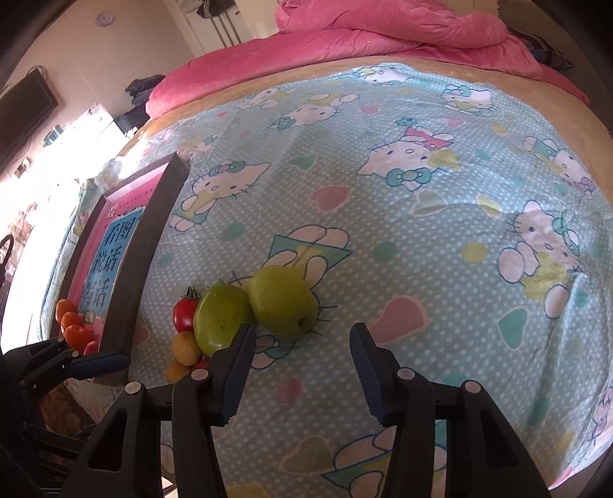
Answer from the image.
**Depth of the spot at pixel [422, 377] from the viewer? (in meters)**
0.071

**What's the depth to the spot at pixel [145, 321]? (in meters)**
0.188

**Can you tell how far the spot at pixel [485, 228] is from the camera? (in meters)**
0.138

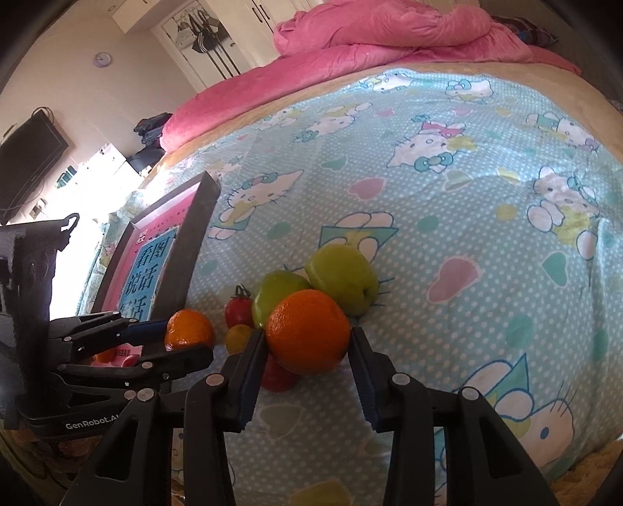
**Depth of the spot at pixel [245, 466] from the viewer? (in meters)**
0.114

**What's the depth to the spot at pixel [443, 457]? (in meters)**
0.076

**Can you tell how far the spot at pixel [164, 424] is from the camera? (in meters)**
0.059

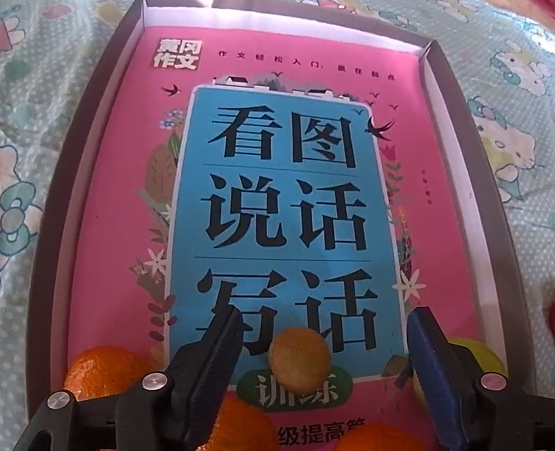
**Depth of the spot at pixel [523, 65] from the viewer? (in meters)**
0.317

**What's the depth to the spot at pixel [113, 379]? (in meters)**
0.103

**Can you tell how far the spot at pixel [169, 165] is from the camera? (in meters)**
0.173

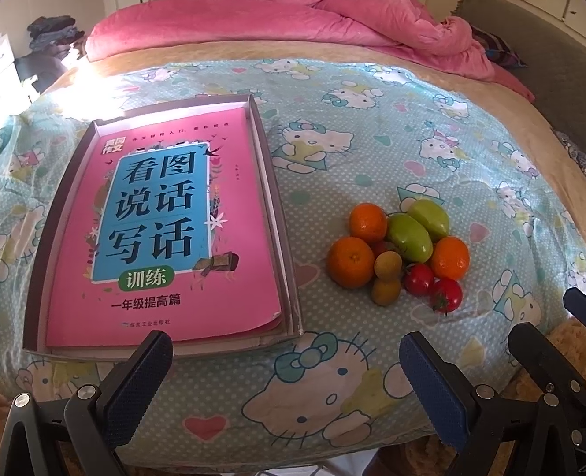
**Depth of the spot at pixel [417, 70] from the viewer? (in meters)**
0.614

**What's the depth to the spot at pixel [342, 320]? (in meters)**
0.206

**Can you tell how far the spot at pixel [133, 380] is from the camera? (in meters)**
0.071

